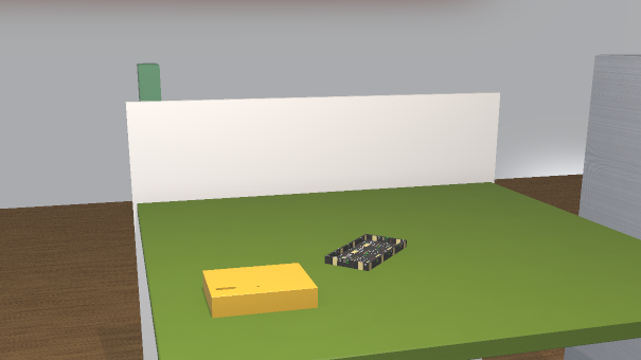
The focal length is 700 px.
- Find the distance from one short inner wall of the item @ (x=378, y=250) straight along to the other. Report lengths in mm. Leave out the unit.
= 168
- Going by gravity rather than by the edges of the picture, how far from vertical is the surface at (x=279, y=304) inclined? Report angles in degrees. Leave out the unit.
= 0
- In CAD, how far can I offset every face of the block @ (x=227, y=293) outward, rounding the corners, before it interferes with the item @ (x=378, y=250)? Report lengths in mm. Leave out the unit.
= 109
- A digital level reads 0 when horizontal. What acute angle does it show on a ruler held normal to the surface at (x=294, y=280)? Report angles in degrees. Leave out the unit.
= 90
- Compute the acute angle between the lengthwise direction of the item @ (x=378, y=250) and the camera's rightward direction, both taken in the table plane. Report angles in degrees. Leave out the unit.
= 61
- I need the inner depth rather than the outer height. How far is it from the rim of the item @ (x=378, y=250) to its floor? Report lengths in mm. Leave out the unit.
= 11
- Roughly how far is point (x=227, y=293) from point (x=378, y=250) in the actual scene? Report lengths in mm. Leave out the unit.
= 415
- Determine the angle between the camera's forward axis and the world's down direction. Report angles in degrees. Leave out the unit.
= 79
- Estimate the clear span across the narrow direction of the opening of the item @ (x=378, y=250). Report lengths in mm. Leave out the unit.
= 83
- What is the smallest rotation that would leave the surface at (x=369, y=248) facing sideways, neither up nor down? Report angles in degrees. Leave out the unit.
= 90
